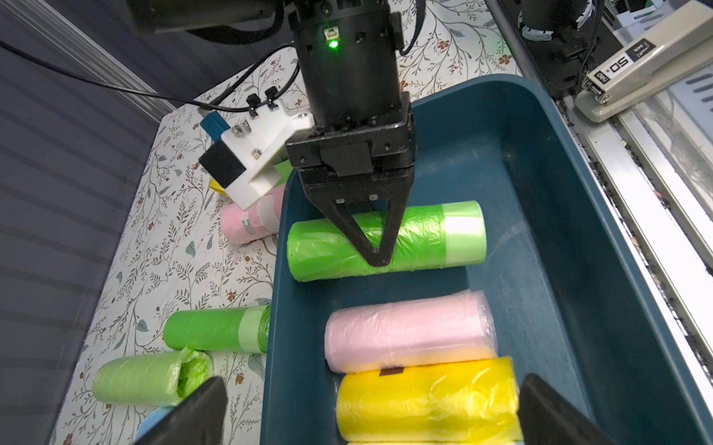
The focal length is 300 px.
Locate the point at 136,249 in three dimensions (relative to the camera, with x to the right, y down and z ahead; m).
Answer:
(-0.380, 0.045, 0.531)

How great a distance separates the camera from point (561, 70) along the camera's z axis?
0.291m

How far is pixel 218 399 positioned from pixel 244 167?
13.9 centimetres

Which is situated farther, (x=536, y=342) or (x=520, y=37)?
(x=520, y=37)

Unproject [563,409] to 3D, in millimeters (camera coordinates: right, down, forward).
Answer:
(54, 45, 74)

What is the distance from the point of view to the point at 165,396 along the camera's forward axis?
0.304 m

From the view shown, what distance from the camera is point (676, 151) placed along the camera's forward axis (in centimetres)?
22.2

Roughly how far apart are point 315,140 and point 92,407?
502mm

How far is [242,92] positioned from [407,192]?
0.544 meters

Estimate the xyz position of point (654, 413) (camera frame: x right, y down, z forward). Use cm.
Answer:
(15.6, 9.3, 14.7)

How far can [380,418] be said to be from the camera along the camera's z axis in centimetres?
20.2

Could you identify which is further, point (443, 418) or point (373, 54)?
point (443, 418)

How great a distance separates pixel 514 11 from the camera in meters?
0.352

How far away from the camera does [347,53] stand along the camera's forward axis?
0.485 ft

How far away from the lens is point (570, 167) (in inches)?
7.57

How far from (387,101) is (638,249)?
22.2cm

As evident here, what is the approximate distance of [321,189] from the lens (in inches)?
6.77

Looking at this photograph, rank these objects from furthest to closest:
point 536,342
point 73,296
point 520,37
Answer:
1. point 73,296
2. point 520,37
3. point 536,342

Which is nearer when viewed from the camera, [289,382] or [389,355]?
[389,355]

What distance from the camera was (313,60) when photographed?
154mm

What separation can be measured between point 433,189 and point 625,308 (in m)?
0.182

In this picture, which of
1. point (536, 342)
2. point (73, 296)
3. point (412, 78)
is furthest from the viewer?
point (73, 296)

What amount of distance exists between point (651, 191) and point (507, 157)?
11.0 cm
